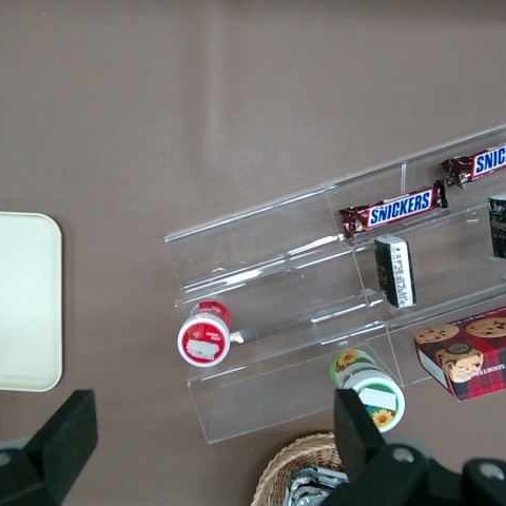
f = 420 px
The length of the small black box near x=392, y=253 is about 0.078 m.
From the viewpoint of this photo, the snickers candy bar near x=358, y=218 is 0.495 m away.
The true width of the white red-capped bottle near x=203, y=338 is 0.050 m.
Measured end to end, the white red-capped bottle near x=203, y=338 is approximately 0.071 m.
